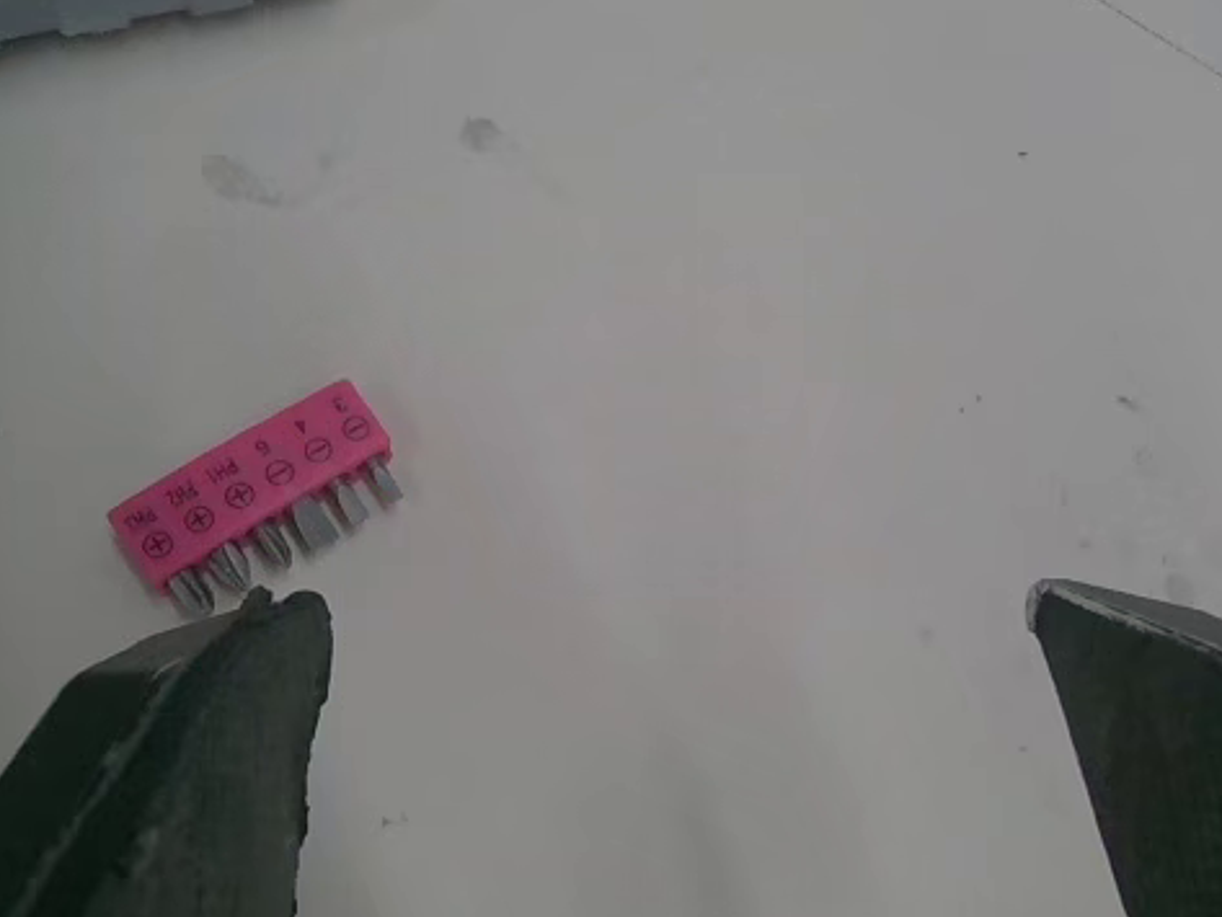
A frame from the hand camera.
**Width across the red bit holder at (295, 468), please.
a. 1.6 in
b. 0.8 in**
b.

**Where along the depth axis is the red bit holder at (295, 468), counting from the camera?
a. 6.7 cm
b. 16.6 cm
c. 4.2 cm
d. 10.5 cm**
b.

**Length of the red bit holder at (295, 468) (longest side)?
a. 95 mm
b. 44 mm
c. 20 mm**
b.

